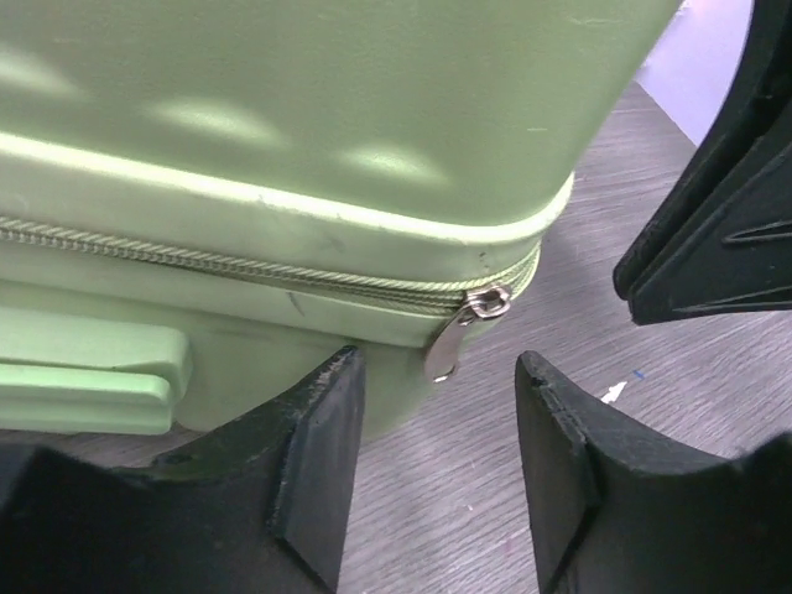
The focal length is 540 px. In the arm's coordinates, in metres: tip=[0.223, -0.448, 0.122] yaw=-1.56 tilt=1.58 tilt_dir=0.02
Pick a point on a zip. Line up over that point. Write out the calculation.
Zip: pixel (472, 302)
Where the gripper would land: (438, 364)
Error right in the picture ≈ -0.002 m
Error up in the picture ≈ 0.000 m
Picture right, in the arm's axes = (cos(yaw), sin(yaw)) = (cos(-1.56), sin(-1.56)) = (0.011, -1.000)
Picture up, in the arm's axes = (-sin(yaw), cos(yaw)) = (1.000, 0.011)
Move = error right × picture right + error up × picture up = -0.002 × (0.011, -1.000) + 0.000 × (1.000, 0.011) = (0.000, 0.002) m
Goal = tip + move = (0.223, -0.448) + (0.000, 0.002) = (0.223, -0.446) m
Distance to move = √(0.000² + 0.002²) = 0.002 m
Lined up before the move (within 0.02 m)? 0.002 < 0.02, so yes
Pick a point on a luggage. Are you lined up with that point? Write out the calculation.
Luggage: pixel (249, 185)
Where the gripper would land: (438, 364)
Error right in the picture ≈ -0.055 m
Error up in the picture ≈ -0.003 m
Picture right, in the arm's axes = (cos(yaw), sin(yaw)) = (cos(-1.56), sin(-1.56)) = (0.011, -1.000)
Picture up, in the arm's axes = (-sin(yaw), cos(yaw)) = (1.000, 0.011)
Move = error right × picture right + error up × picture up = -0.055 × (0.011, -1.000) + (-0.003) × (1.000, 0.011) = (-0.004, 0.055) m
Goal = tip + move = (0.223, -0.448) + (-0.004, 0.055) = (0.219, -0.393) m
Distance to move = √((-0.004)² + 0.055²) = 0.055 m
Lined up (within 0.02 m)? 0.055 ≥ 0.02, so no
